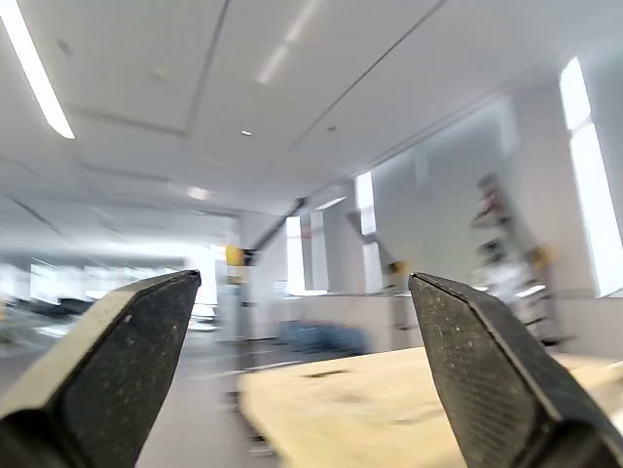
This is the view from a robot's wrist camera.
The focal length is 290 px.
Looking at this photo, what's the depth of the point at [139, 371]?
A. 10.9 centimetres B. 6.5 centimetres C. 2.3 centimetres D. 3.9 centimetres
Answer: B.
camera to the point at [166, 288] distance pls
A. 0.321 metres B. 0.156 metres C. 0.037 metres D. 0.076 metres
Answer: D.
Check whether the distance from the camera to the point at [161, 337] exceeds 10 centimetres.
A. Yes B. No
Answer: B.
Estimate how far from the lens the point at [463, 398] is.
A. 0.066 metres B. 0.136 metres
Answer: A.
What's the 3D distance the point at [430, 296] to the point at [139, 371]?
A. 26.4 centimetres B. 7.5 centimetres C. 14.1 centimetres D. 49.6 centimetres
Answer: B.
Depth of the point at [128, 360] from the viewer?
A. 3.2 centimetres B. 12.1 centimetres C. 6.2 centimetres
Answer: C.
